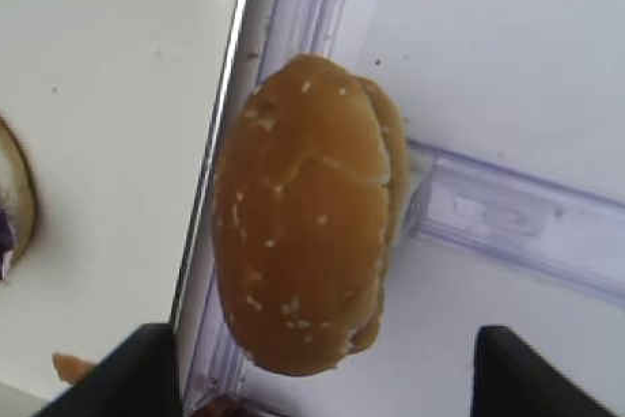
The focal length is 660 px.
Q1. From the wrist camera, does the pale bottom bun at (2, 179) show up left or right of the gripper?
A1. To bring the tool in line with the pale bottom bun at (2, 179), nudge it left.

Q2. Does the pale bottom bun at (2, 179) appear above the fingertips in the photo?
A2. Yes.

